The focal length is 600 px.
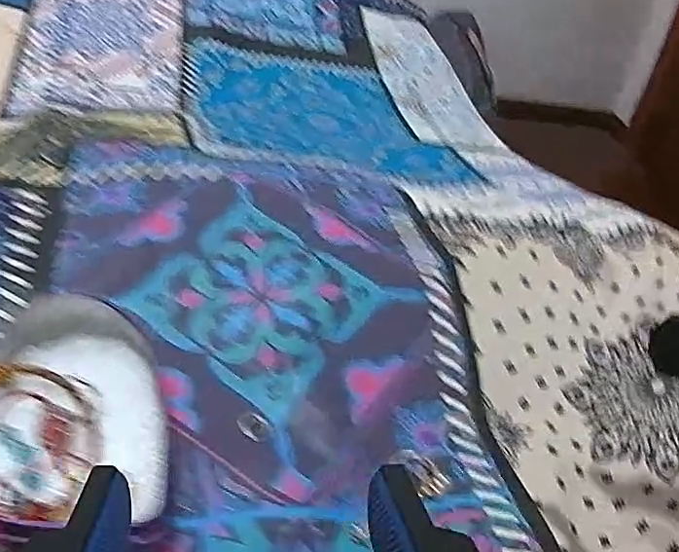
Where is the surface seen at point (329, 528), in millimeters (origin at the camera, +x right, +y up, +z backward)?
(-2, -90, -202)

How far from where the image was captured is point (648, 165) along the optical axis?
1957 mm

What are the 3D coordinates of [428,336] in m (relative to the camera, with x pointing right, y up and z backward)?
(0.042, -0.028, -0.279)

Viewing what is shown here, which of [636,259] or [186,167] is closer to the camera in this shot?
[186,167]

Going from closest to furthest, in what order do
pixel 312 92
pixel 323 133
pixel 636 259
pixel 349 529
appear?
pixel 349 529
pixel 636 259
pixel 323 133
pixel 312 92

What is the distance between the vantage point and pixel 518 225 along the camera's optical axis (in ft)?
1.198

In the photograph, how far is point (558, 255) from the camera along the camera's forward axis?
354 millimetres

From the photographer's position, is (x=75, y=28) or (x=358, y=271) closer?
(x=358, y=271)

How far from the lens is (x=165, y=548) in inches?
6.94

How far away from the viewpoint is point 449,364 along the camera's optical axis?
0.277m

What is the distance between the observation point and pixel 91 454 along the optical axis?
0.173 m

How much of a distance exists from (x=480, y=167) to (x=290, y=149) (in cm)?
19.1

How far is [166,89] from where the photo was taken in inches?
20.88

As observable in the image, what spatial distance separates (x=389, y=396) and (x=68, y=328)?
0.446 ft

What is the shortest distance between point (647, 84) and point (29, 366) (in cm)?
226.6

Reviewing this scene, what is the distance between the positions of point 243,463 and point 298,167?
19.9 centimetres

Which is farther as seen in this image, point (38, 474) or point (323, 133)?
point (323, 133)

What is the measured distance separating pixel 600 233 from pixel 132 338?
0.322m

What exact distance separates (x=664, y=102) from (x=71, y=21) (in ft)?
6.520

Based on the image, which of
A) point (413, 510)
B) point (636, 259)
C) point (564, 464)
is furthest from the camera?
point (636, 259)

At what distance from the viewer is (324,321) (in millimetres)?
262

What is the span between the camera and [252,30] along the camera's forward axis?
624 mm

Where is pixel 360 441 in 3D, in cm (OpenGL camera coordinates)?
(0.9, -6.6, -23.5)
